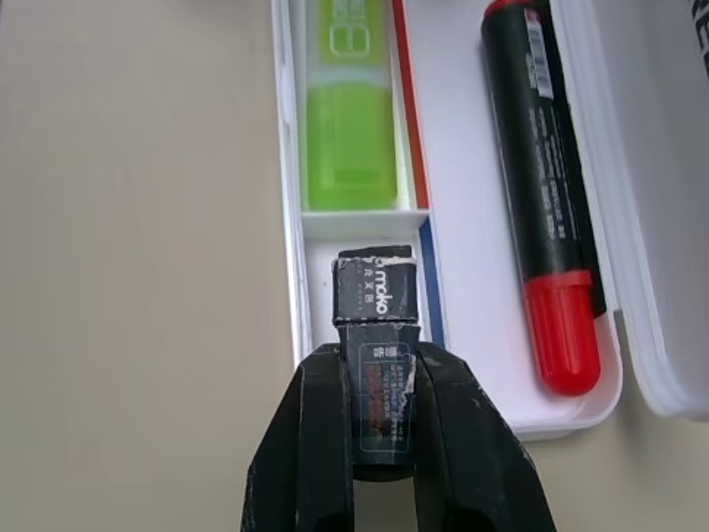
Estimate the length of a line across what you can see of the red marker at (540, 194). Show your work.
Actual span: about 1.6 cm
Endpoints: (509, 200), (568, 190)
Apparent span = sqrt((568 - 509)^2 + (200 - 190)^2) = 60 px
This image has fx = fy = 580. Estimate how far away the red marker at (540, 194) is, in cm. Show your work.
Depth = focal length * actual span / apparent span = 580 * 1.6 / 60 = 15.5 cm
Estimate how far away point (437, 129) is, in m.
0.178
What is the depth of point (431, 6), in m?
0.190
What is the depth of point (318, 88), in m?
0.169
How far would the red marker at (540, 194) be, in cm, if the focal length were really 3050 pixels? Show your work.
Depth = focal length * actual span / apparent span = 3050 * 1.6 / 60 = 81.3 cm
